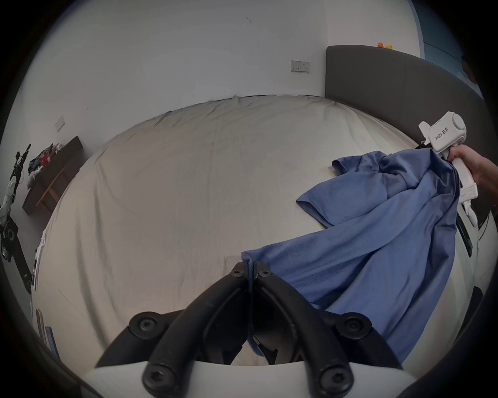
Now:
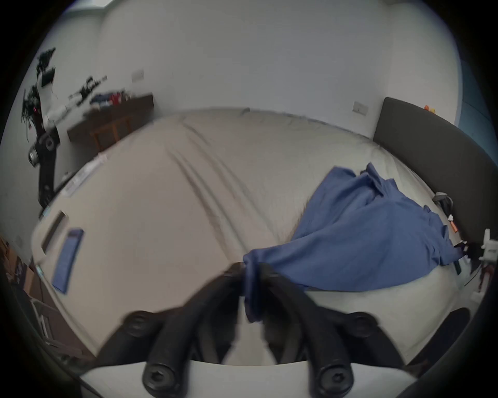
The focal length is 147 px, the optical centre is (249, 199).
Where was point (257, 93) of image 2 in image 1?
[173, 91]
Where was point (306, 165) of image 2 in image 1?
[208, 179]
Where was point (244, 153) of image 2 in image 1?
[128, 194]
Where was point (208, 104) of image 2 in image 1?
[129, 124]
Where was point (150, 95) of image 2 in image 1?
[75, 138]
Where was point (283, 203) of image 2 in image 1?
[153, 292]
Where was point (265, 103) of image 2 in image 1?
[186, 98]
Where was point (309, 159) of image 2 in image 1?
[218, 163]
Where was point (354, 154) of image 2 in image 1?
[301, 122]
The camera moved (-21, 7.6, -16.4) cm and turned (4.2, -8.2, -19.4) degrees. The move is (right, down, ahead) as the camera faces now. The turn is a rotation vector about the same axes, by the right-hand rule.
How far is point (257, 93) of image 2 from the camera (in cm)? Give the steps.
In image 1: (173, 91)
Lens distortion: too large to triangulate
Depth by eye ~ 103.8 cm
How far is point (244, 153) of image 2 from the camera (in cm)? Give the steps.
In image 1: (128, 194)
Lens distortion: too large to triangulate
Depth by eye ~ 47.4 cm
